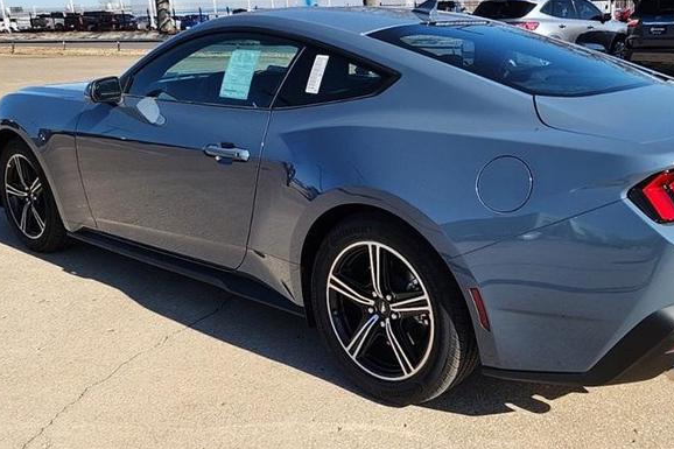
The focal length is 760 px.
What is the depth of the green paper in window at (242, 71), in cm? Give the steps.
Opposite edges: (246, 48), (233, 99)
True size ≈ 23.7 cm
Apparent size = √((246 − 233)² + (99 − 48)²) = 53 px
Depth = focal length × true size ÷ apparent size = 760 × 23.7 ÷ 53 = 339.8 cm
